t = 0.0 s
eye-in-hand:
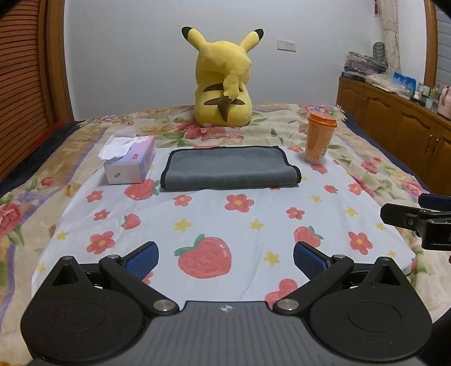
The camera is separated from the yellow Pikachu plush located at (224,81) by 67.6 centimetres.
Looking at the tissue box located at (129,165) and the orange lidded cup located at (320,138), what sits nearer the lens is the tissue box.
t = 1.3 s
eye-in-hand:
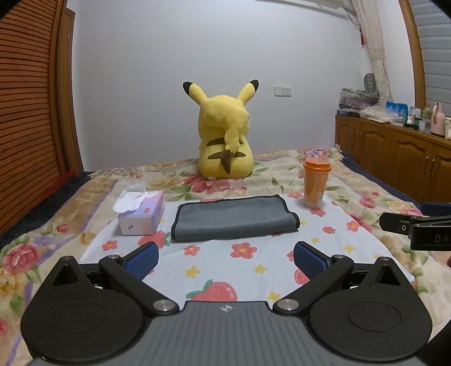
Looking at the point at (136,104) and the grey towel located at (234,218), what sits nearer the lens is the grey towel located at (234,218).
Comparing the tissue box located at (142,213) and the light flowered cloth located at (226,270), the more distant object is the tissue box.
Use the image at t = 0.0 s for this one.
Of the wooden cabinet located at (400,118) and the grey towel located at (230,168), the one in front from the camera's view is the grey towel.
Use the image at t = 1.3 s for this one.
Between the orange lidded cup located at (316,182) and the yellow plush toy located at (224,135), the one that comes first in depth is the orange lidded cup.
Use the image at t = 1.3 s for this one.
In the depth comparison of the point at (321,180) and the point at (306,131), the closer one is the point at (321,180).
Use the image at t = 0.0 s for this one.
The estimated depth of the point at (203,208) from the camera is 38.1 centimetres.
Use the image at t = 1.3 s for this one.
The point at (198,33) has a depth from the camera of 141.4 centimetres.
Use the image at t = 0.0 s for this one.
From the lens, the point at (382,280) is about 7.4 centimetres away.
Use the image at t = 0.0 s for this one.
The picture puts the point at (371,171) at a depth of 57.2 centimetres.
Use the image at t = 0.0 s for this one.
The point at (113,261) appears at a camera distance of 8.7 centimetres.
